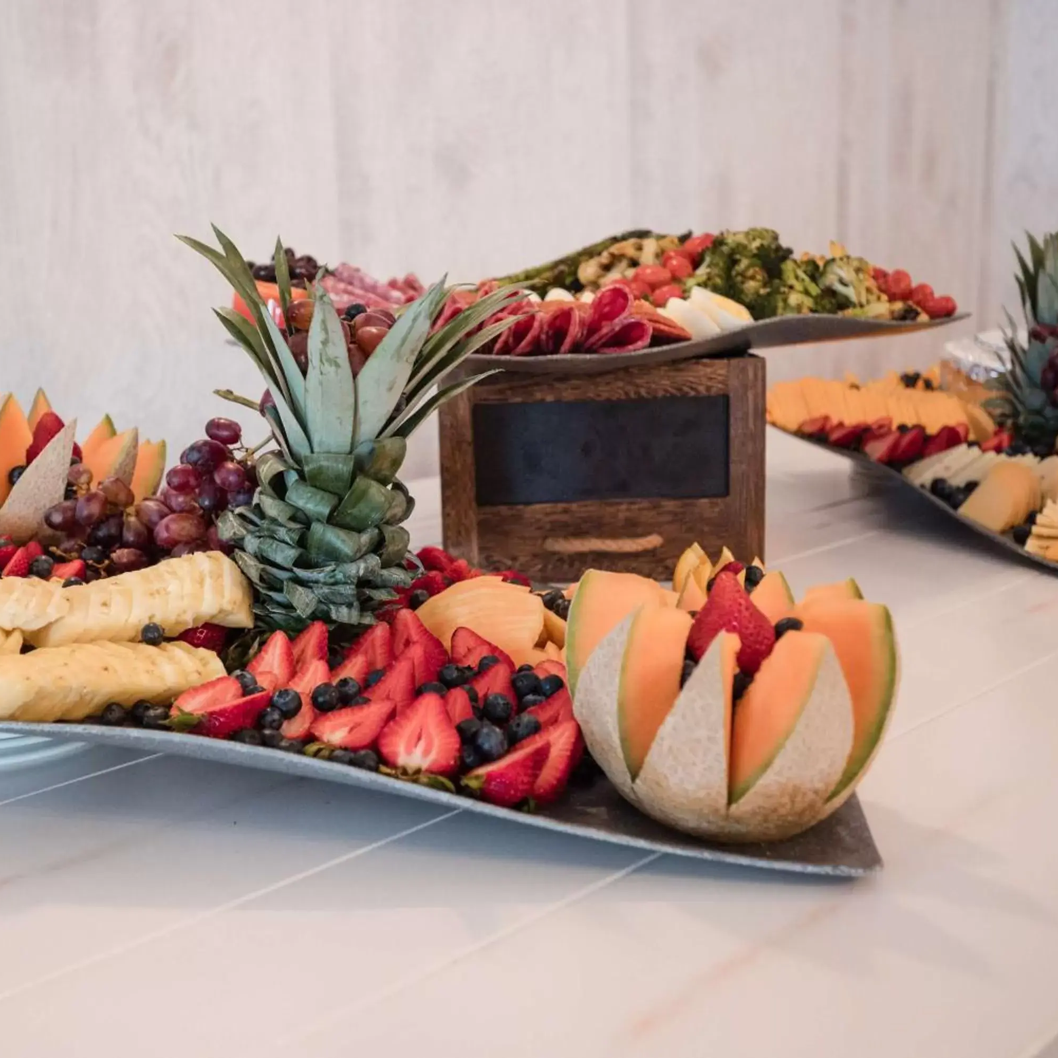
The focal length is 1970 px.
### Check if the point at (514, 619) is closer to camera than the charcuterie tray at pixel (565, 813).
no

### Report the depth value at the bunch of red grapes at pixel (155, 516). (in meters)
about 1.145 m

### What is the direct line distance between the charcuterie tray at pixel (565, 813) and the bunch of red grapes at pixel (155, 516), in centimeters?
about 34.0 cm

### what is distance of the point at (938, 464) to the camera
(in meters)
about 1.527 m

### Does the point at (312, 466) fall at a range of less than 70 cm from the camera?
no

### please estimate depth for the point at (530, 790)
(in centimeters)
about 92.3 cm

